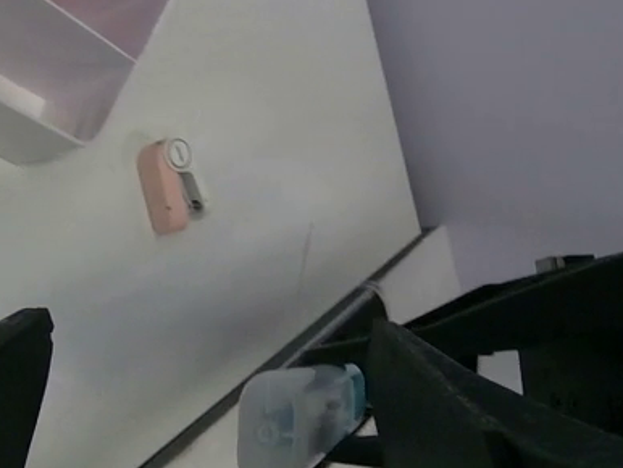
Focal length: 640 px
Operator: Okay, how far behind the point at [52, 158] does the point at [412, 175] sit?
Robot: The point at [412, 175] sits 17.7 inches further back.
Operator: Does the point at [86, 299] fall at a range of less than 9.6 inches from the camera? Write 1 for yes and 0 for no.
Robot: 0
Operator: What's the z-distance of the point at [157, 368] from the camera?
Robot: The point at [157, 368] sits about 17.2 inches away.
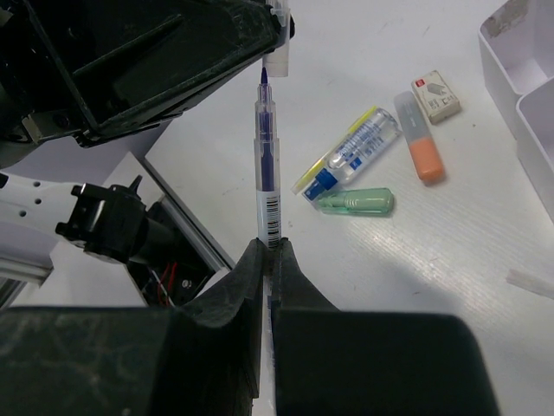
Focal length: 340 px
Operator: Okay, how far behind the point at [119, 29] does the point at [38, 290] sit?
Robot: The point at [38, 290] sits 21.3 inches further back.
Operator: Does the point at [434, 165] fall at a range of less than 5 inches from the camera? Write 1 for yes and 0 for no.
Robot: 0
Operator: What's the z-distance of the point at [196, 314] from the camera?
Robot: The point at [196, 314] sits about 2.8 inches away.
